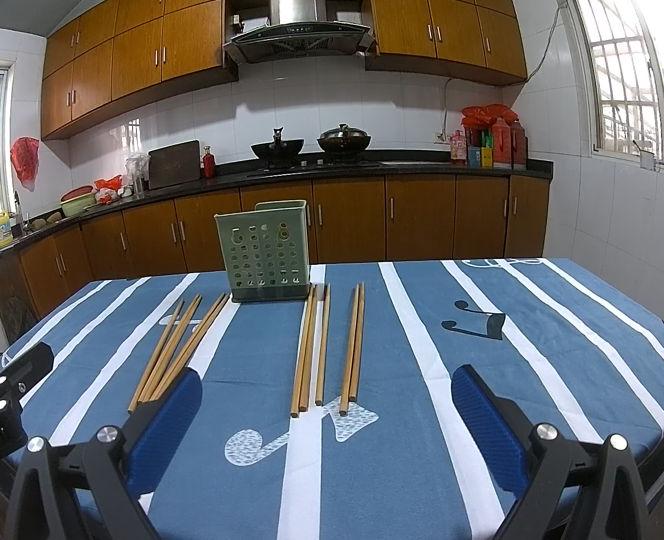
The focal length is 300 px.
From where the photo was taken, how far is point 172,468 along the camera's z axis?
0.596ft

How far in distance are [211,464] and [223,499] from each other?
0.036m

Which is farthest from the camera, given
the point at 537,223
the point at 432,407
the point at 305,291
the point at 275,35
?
the point at 537,223

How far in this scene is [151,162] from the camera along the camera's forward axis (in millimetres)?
1807

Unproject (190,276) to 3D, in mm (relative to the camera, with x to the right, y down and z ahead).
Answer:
(-295, 10, 578)

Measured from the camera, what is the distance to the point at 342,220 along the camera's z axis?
1.574m

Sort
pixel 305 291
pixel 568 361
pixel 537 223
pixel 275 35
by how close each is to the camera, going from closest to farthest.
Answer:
1. pixel 568 361
2. pixel 305 291
3. pixel 275 35
4. pixel 537 223

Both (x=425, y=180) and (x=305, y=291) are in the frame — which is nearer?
(x=305, y=291)

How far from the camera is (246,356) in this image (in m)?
0.330

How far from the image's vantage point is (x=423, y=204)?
1.573m

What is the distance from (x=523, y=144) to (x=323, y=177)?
145.4 cm

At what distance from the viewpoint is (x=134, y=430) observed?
62 mm

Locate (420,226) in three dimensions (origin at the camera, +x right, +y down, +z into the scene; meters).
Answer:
(0.489, -0.242, 1.616)

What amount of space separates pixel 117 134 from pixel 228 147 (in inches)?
39.34

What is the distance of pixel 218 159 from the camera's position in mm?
1911

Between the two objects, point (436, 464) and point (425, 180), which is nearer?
point (436, 464)

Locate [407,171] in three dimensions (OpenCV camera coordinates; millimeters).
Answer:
(401, -526, 1503)

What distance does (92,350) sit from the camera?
0.328 metres

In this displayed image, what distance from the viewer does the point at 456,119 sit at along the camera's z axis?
6.289ft

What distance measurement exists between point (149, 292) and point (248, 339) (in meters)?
0.303

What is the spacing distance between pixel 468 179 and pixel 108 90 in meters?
2.350

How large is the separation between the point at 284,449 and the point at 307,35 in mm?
1855

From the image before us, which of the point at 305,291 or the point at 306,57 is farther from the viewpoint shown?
the point at 306,57
